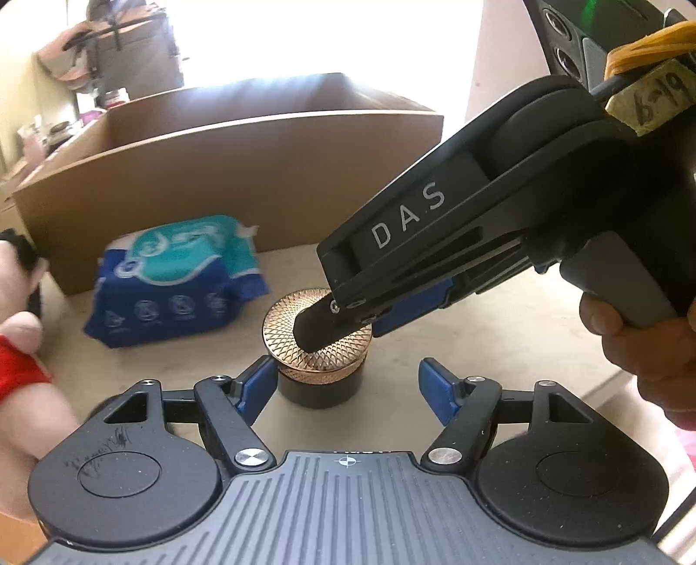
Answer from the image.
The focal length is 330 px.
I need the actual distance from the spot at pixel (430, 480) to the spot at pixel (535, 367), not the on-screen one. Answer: Approx. 202 millimetres.
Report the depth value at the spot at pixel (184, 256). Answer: Approx. 183 millimetres.
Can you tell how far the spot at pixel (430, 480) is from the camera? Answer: Approx. 53 millimetres.
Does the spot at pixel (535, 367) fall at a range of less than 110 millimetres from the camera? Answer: No.
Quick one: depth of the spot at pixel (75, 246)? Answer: Approx. 199 millimetres.
